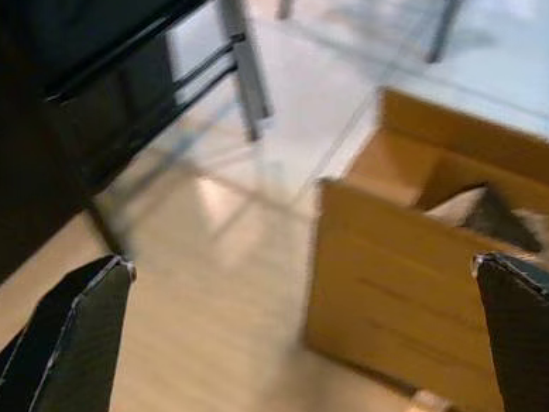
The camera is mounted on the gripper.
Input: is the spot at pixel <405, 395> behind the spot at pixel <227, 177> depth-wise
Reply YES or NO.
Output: NO
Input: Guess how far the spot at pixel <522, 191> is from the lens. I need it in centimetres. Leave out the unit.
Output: 67.1
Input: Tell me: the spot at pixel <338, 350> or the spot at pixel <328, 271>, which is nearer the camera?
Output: spot at pixel <328, 271>
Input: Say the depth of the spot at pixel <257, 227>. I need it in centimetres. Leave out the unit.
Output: 100.0
